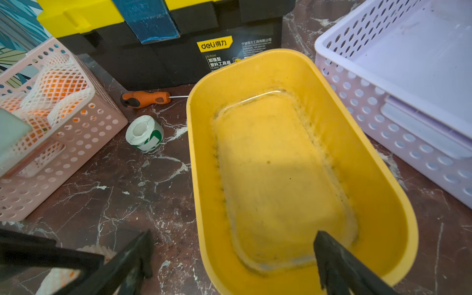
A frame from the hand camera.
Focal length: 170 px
Which border of the image, left or right, is nearer to the tape roll?
Options: right | left
left
Would the tape roll appear on the left or right if this photo were shown mirrored?
Options: left | right
right
